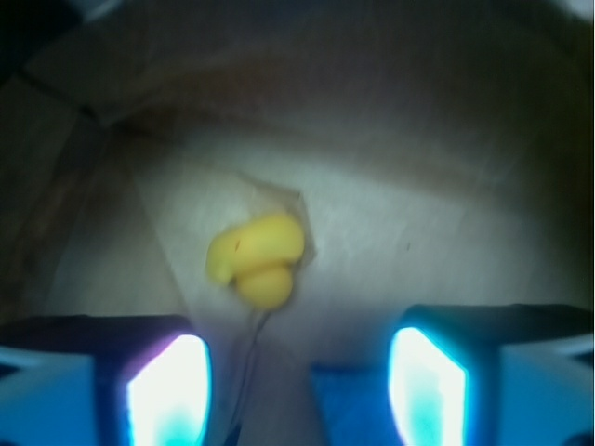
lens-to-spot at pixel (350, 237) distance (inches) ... 4.5
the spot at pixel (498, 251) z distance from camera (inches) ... 4.3
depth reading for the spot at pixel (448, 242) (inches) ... 4.4
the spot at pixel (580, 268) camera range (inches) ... 4.1
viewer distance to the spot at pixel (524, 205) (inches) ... 4.4
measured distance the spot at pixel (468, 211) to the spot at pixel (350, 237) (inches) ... 1.8
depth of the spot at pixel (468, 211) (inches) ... 4.5
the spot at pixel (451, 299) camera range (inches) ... 4.3
